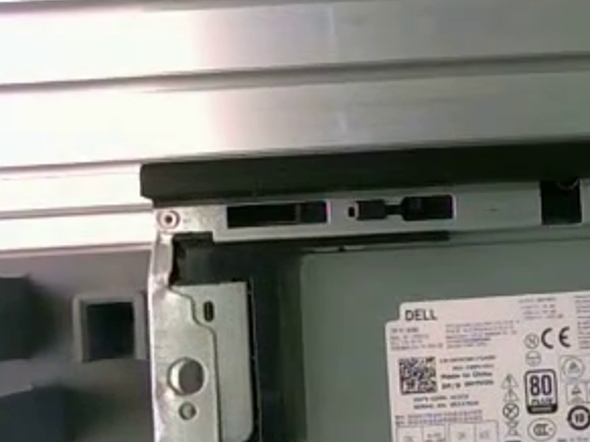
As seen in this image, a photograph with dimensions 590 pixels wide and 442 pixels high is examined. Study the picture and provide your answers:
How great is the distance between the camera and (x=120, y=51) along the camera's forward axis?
40.7 centimetres

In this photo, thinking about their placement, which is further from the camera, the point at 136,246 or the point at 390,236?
the point at 136,246

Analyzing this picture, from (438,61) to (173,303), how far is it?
219 millimetres

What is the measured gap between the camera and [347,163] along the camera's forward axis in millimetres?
213

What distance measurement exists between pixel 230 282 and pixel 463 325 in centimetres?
6.4

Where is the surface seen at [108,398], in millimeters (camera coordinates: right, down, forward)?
(-85, 83, 387)

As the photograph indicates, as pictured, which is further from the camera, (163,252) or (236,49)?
(236,49)

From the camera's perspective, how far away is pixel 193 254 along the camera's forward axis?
0.722 feet

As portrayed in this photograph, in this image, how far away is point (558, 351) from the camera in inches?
8.36

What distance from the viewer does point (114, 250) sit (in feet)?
1.31

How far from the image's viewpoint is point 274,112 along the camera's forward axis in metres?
0.39

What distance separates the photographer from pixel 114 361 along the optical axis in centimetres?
38.8

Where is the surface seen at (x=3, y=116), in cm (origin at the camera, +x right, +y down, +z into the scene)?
(-13.7, -4.9, 41.3)

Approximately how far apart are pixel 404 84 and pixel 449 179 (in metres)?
0.18

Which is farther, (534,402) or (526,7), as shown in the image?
(526,7)

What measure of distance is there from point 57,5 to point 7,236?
11.3cm

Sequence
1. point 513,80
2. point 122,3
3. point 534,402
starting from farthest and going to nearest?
1. point 122,3
2. point 513,80
3. point 534,402

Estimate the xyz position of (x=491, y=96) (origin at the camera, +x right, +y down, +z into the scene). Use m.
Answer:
(0.094, -0.060, 0.379)

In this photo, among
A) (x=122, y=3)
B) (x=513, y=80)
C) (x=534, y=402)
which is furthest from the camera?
(x=122, y=3)

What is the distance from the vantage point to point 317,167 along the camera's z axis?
214mm

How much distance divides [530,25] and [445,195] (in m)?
0.20

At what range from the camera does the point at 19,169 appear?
0.41m

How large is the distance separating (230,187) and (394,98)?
0.19 m
